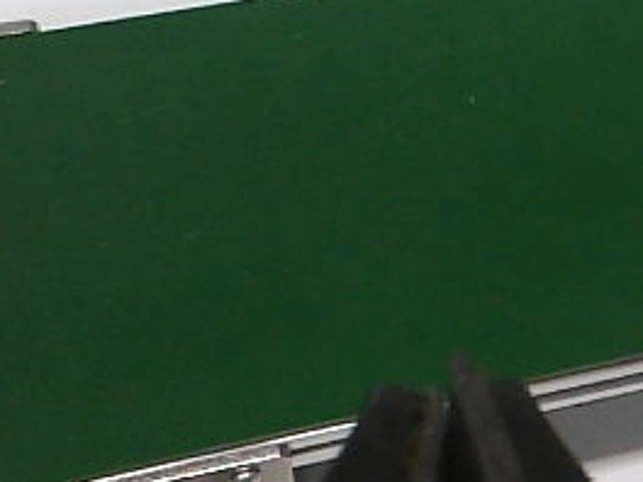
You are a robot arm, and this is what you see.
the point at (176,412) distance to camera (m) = 0.314
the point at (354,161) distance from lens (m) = 0.352
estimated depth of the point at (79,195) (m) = 0.350
